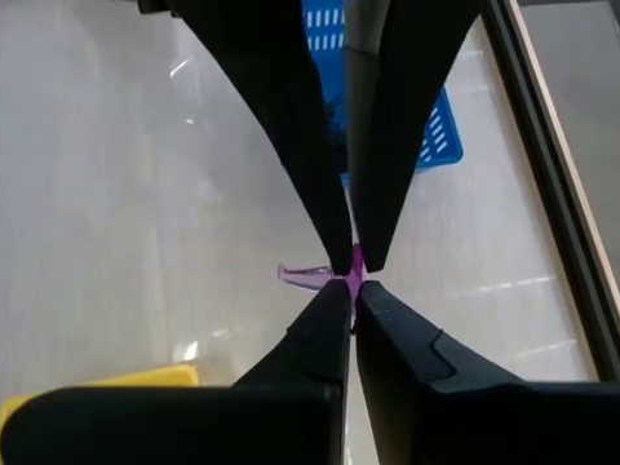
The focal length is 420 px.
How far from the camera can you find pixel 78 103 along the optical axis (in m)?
0.352

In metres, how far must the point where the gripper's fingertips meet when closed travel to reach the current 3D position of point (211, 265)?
0.235

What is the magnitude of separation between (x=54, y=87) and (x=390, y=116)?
36.9cm

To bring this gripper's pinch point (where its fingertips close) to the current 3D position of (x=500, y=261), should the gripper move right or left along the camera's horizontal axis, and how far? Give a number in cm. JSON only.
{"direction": "right", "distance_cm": 14.3}

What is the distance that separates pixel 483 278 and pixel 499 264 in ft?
0.062

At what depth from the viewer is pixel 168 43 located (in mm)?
372

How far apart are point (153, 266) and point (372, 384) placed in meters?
0.270

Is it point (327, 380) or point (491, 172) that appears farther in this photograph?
point (491, 172)

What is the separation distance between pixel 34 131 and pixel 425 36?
366 millimetres

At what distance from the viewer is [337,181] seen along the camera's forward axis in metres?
0.091

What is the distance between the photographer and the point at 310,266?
1.087ft

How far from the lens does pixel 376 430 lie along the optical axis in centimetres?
8.6

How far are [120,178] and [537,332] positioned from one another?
13.92 inches

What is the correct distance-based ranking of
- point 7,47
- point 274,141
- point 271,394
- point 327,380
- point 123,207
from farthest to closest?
point 7,47, point 123,207, point 274,141, point 327,380, point 271,394

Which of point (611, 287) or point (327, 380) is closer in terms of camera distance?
point (327, 380)

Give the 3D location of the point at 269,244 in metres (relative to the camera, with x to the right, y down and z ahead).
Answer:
(-0.032, 0.010, 0.334)

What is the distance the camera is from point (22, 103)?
348mm

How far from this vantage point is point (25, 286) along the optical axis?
12.34 inches

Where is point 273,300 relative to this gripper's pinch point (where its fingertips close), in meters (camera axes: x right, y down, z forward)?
(-0.041, 0.033, 0.214)

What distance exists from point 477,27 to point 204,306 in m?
0.357

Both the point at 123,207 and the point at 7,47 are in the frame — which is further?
the point at 7,47

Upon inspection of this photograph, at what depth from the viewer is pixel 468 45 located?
394 millimetres

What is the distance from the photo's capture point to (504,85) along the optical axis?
38.4cm

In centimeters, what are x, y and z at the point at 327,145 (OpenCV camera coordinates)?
(0.4, -1.8, 8.6)

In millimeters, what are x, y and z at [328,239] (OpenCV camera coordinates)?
(4, 2, 100)

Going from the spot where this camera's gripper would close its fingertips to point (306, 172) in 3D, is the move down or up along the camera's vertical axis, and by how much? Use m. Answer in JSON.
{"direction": "up", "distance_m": 0.031}

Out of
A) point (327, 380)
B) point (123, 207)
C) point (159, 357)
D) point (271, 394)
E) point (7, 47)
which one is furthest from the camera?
point (7, 47)
